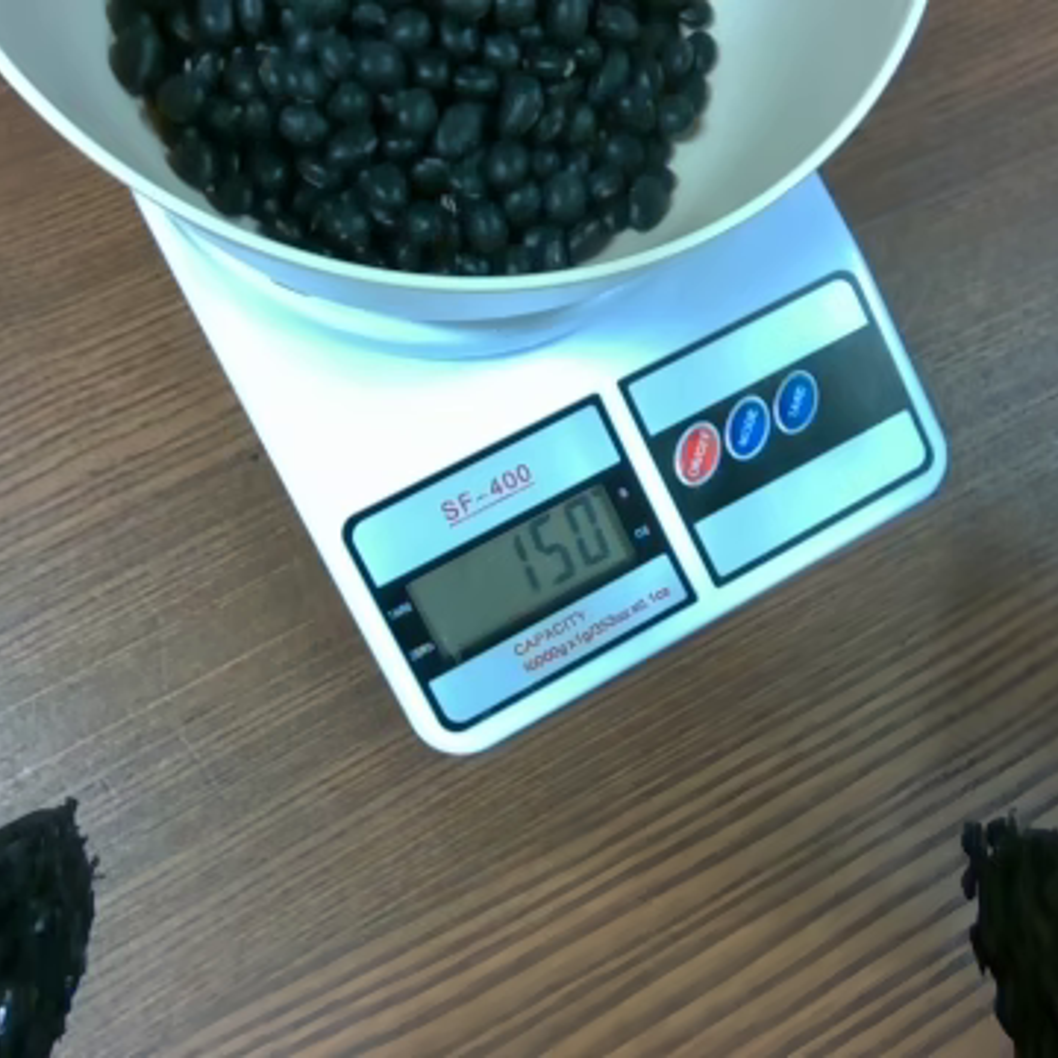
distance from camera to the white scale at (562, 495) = 22.5 centimetres.
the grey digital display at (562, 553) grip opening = 1.9 centimetres.
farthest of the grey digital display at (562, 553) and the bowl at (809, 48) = The grey digital display.
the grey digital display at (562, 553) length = 5.1 centimetres.
